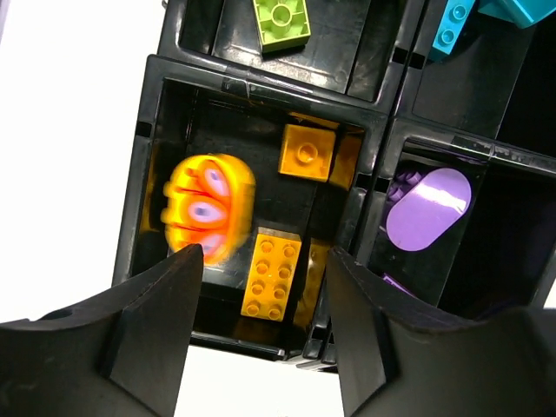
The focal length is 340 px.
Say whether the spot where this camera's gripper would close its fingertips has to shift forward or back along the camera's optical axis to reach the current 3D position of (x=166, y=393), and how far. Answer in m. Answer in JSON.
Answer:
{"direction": "back", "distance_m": 0.047}

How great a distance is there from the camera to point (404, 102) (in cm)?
17.1

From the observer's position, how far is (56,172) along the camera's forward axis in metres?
0.24

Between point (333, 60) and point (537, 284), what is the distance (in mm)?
189

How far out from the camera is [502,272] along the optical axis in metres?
0.22

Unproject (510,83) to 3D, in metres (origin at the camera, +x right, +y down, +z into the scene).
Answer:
(0.174, -0.096, 0.248)

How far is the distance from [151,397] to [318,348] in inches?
4.69

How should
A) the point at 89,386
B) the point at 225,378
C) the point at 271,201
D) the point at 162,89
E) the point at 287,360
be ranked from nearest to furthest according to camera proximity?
the point at 89,386
the point at 162,89
the point at 287,360
the point at 271,201
the point at 225,378

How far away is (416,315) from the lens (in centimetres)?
7.4

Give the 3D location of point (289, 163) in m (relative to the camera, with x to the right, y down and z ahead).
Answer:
(0.010, -0.033, 0.225)

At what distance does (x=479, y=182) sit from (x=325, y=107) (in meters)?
0.16

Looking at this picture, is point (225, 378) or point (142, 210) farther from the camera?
point (225, 378)

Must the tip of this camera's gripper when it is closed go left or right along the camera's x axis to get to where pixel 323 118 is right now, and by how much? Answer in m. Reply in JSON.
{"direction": "right", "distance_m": 0.030}

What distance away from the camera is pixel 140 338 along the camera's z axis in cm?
8.3

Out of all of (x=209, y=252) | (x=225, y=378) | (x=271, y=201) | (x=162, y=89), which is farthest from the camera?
(x=225, y=378)

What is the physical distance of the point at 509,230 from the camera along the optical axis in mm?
218

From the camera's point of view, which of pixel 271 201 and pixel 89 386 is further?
pixel 271 201

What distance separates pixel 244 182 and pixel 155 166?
5.4cm

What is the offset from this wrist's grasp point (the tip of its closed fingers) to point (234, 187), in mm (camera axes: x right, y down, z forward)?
(-17, -32, 42)

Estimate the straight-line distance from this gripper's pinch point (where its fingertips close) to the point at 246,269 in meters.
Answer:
0.12

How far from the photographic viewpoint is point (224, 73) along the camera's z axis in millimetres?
161

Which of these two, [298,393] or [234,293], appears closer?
[234,293]

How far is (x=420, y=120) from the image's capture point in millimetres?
170

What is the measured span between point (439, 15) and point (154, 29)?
7.09 inches

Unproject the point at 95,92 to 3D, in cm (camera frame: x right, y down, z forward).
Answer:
(-12.6, -8.6, 23.7)

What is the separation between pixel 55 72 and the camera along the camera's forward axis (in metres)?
0.23

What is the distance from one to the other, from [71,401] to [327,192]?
18.0cm
